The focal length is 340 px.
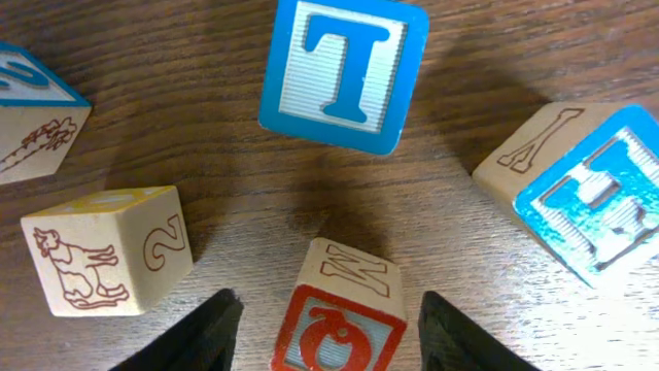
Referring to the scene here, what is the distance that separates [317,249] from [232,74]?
0.198 ft

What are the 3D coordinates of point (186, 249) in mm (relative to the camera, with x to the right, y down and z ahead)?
(-48, 22, 114)

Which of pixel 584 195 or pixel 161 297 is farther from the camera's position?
pixel 161 297

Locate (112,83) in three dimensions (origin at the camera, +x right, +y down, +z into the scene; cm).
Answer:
(-7.0, -3.3, 10.9)

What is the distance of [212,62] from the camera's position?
0.339ft

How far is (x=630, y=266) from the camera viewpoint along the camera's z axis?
0.07m

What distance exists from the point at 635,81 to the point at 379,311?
94mm

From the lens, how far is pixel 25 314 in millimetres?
136

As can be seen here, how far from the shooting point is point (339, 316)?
3.29 inches

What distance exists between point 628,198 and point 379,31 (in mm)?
61

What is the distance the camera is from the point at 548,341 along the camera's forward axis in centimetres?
11.1

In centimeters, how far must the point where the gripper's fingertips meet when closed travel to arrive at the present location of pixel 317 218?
2.9

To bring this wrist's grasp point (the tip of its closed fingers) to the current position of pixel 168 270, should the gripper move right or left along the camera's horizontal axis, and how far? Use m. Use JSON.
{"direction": "left", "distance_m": 0.049}

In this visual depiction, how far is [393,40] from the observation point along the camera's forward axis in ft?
0.22

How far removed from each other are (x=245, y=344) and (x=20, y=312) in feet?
0.32

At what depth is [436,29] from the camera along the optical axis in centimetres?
9.4

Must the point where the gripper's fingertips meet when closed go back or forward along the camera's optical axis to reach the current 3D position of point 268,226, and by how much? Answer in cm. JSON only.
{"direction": "forward", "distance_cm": 1.9}

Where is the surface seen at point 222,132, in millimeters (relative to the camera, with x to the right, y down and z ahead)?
(-34, -17, 108)

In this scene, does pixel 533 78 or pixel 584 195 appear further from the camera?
pixel 533 78

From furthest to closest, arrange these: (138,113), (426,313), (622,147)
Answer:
1. (138,113)
2. (426,313)
3. (622,147)

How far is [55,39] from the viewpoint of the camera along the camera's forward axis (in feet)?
0.35

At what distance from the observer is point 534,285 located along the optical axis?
10.8 centimetres

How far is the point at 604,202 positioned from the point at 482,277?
0.161 ft

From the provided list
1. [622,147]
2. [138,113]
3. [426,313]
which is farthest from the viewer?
[138,113]

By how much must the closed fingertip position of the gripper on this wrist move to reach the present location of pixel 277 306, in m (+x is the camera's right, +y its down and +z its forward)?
(-0.018, 0.009, 0.026)

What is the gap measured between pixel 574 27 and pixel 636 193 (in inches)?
1.97

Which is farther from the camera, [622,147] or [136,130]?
[136,130]
